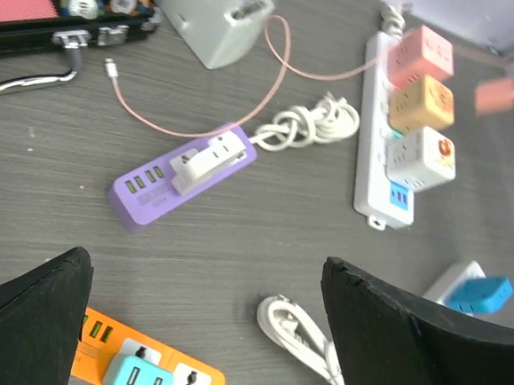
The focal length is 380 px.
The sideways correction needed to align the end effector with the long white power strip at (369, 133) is 21.3cm right.
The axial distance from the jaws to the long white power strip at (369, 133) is 33.3cm.
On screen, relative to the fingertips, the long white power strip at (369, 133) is higher.
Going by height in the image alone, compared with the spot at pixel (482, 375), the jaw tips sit higher.
